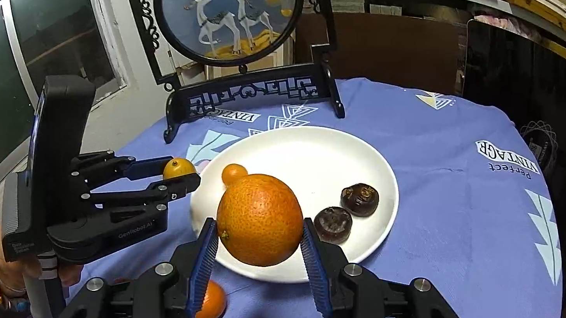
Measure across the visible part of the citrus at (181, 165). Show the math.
True size ~ 2.8 cm
Endpoints: (163, 170), (192, 163)
Size in pixels = sqrt((192 - 163)**2 + (170 - 163)**2) = 30 px
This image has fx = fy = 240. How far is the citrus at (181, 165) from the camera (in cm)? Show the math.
Distance from the camera = focal length * true size / size in pixels = 240 * 2.8 / 30 = 22.4 cm
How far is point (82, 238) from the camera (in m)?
0.10
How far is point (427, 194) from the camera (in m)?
0.26
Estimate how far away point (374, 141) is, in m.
0.37
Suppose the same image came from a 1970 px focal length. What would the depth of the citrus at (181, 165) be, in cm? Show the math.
Distance from the camera = focal length * true size / size in pixels = 1970 * 2.8 / 30 = 183.9 cm
